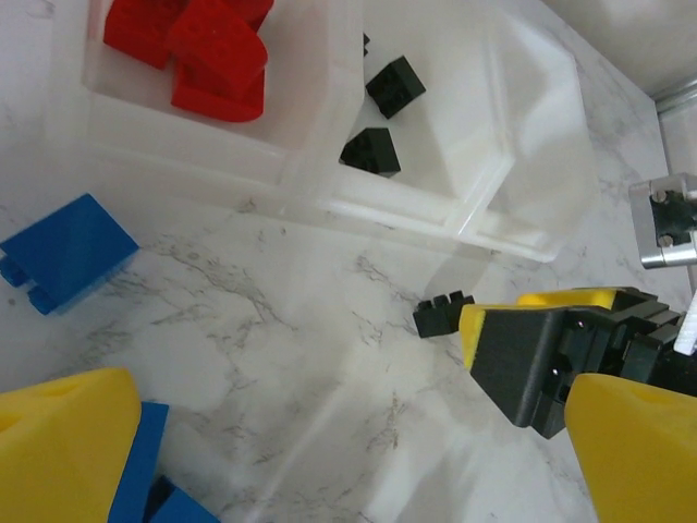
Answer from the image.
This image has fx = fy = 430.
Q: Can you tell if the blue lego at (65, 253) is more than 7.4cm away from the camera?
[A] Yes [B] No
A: A
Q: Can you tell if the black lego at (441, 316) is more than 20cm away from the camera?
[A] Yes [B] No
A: A
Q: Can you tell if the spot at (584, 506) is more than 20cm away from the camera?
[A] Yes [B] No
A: A
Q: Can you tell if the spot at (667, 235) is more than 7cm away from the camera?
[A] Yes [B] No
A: A
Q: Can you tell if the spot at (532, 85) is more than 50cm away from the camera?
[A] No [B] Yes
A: A
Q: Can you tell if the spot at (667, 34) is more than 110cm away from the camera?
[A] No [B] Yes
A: A
